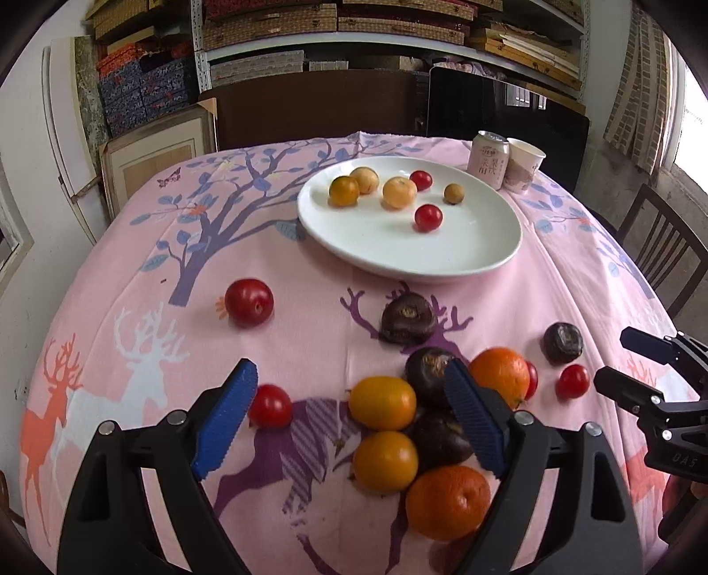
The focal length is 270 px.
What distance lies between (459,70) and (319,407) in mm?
1171

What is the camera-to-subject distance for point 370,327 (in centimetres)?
21.0

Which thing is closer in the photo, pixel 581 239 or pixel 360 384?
pixel 360 384

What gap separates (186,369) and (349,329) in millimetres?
135

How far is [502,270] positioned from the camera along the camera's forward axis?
10.03 inches

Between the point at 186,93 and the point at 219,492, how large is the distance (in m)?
1.35

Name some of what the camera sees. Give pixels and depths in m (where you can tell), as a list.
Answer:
- paper cup (525, 170): 0.344 m
- wooden chair (664, 257)
- drink can (489, 158): 0.341 m
- white plate (443, 257): 0.258 m
- cherry tomato (270, 406): 0.145 m
- red plum (249, 302): 0.192 m

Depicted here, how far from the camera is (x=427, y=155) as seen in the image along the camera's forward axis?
459 mm

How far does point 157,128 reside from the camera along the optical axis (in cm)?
77.1

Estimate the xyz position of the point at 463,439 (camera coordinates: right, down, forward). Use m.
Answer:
(0.062, 0.081, 0.125)

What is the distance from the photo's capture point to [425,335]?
184 millimetres

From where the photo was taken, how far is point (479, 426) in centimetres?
7.5

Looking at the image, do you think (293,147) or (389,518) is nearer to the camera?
(389,518)

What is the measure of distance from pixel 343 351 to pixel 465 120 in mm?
1112

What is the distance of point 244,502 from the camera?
0.398ft

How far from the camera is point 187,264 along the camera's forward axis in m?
0.26

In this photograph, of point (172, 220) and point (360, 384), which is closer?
point (360, 384)

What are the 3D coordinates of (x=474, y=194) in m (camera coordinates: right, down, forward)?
(0.169, -0.131, 0.326)
